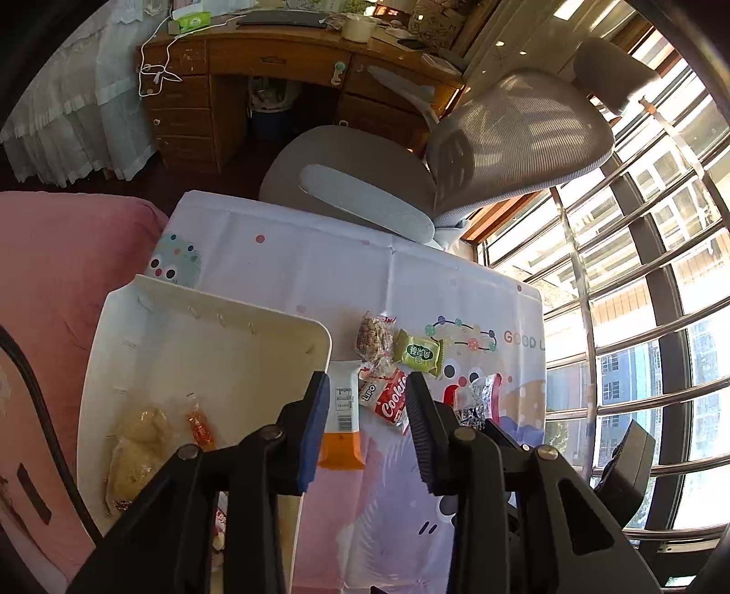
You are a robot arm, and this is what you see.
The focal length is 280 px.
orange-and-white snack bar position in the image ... x=342, y=425
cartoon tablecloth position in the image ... x=320, y=261
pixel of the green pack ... x=418, y=352
